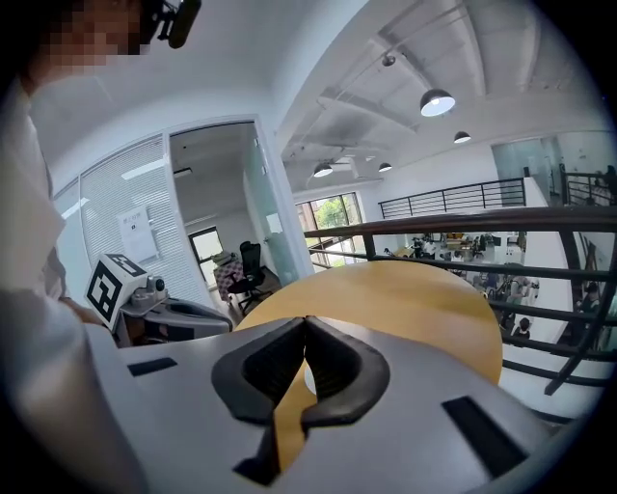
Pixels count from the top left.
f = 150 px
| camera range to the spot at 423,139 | 3.87 meters |
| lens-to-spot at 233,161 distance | 3.25 meters |
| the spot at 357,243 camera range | 6.14 meters |
